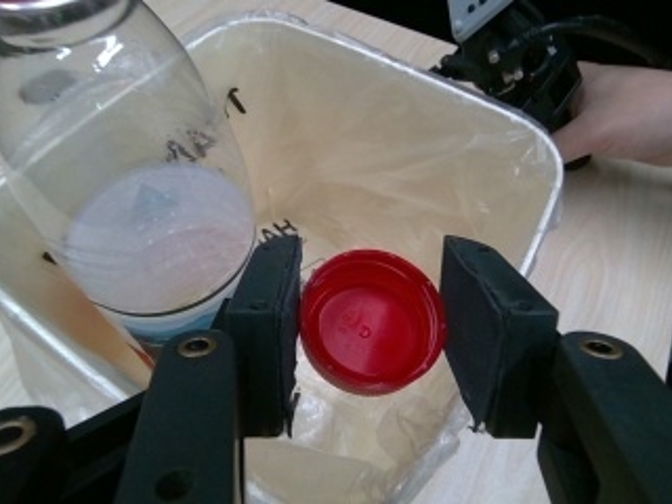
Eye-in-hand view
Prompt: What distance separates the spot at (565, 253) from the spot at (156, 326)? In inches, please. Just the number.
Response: 11.0

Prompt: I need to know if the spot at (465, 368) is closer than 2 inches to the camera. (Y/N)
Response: N

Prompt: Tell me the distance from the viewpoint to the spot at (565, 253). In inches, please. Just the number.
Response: 12.5

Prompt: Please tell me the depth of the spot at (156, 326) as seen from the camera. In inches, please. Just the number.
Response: 5.6

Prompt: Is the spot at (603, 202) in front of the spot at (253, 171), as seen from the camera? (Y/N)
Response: N

